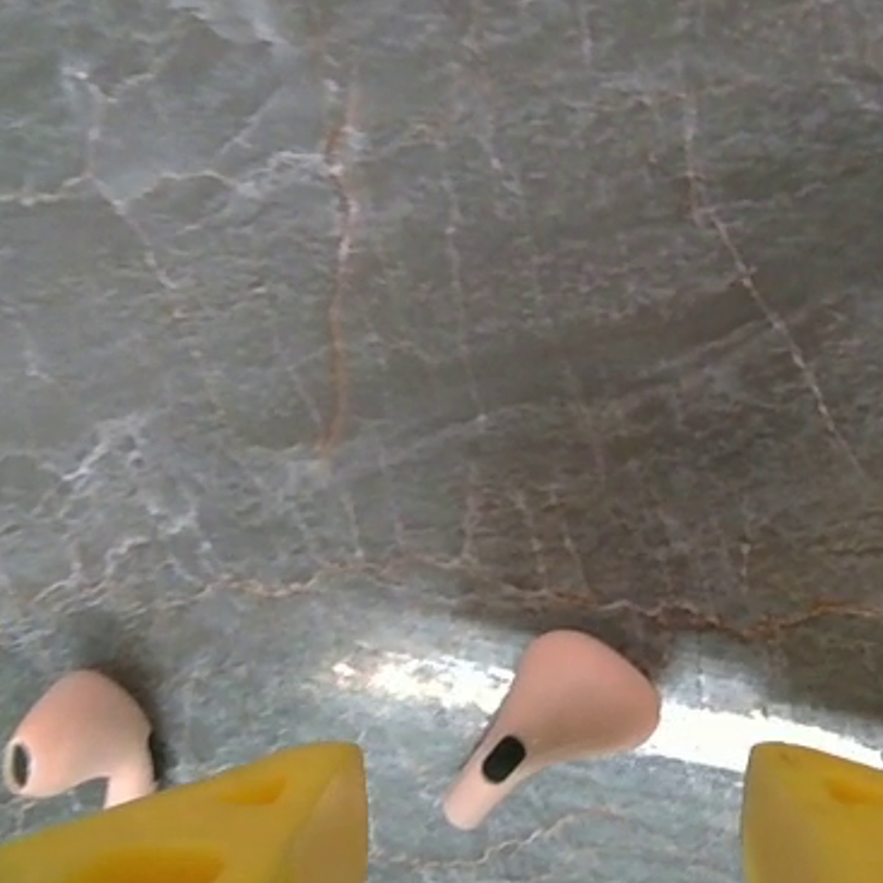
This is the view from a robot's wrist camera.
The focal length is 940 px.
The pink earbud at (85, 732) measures 0.016 m across.
